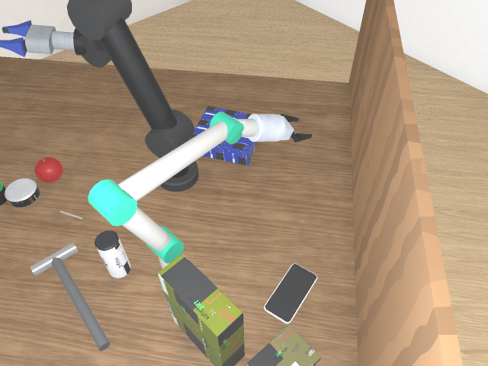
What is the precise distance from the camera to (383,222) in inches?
30.70

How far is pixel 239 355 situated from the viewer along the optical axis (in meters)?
0.859

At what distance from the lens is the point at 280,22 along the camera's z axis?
11.155ft

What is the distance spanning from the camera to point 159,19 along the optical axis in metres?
3.456

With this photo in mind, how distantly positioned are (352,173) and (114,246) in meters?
0.689

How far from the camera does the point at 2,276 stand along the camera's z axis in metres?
1.017

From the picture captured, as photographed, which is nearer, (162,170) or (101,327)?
(162,170)

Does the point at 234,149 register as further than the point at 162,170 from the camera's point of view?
Yes

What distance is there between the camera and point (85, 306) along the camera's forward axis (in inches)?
36.92

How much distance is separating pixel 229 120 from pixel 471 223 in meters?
1.682

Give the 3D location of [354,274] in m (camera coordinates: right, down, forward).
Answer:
(0.267, 0.221, 1.010)

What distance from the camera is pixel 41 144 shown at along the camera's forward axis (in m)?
1.322

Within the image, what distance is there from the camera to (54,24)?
3.010 metres

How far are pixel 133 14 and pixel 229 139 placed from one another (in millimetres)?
2902

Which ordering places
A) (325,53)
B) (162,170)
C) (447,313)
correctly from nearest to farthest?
(447,313), (162,170), (325,53)

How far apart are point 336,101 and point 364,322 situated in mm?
830

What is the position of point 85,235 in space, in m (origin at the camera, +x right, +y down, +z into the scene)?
(-0.415, 0.137, 1.093)

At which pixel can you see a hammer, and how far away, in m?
(73, 292), 0.960 m
